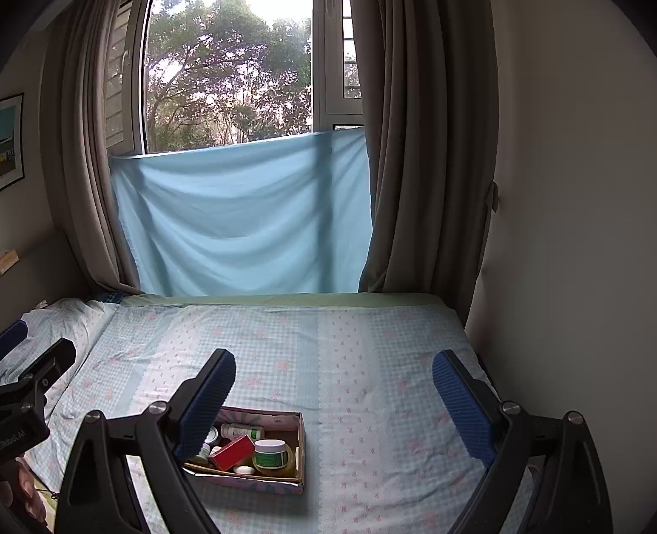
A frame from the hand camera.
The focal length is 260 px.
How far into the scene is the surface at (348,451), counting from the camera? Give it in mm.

511

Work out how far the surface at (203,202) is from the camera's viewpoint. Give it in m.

1.076

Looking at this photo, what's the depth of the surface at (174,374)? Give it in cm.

69.5

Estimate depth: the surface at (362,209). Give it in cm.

111.6

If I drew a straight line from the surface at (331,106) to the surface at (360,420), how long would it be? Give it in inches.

43.1

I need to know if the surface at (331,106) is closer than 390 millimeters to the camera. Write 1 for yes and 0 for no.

0

